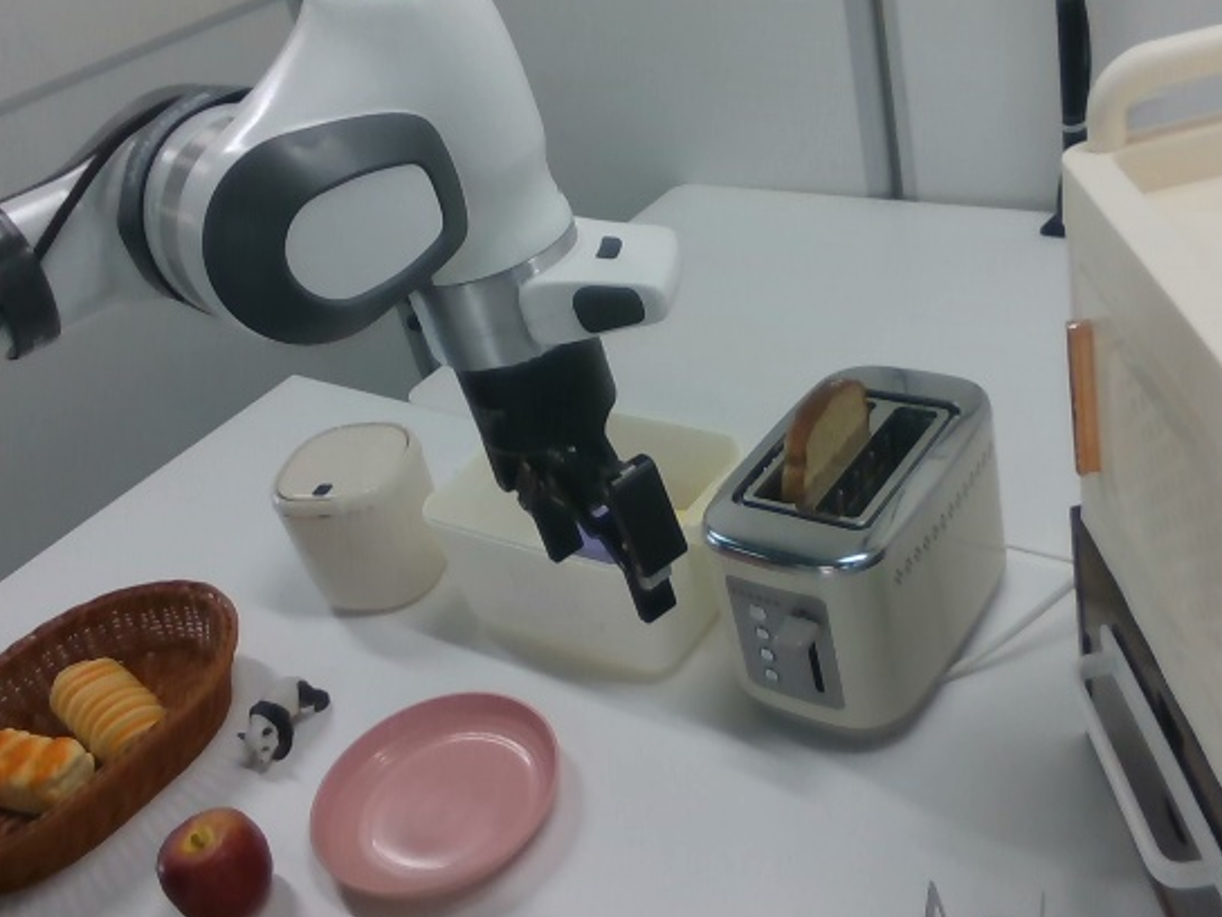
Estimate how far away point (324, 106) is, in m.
0.554
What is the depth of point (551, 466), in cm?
71.4
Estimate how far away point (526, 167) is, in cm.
61.2
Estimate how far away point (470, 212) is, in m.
0.601
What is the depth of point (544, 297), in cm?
62.6
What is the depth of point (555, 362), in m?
0.659
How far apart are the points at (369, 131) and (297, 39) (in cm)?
5.5
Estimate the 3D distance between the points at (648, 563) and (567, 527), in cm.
12.4
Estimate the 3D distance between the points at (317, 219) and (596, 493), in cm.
21.8
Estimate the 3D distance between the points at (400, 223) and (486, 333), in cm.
8.7
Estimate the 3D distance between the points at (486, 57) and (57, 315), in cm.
22.4
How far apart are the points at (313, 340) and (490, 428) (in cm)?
12.8
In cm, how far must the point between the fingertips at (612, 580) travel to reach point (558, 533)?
4.7
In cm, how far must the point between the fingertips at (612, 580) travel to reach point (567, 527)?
4.7
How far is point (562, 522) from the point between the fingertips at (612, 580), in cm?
4.9
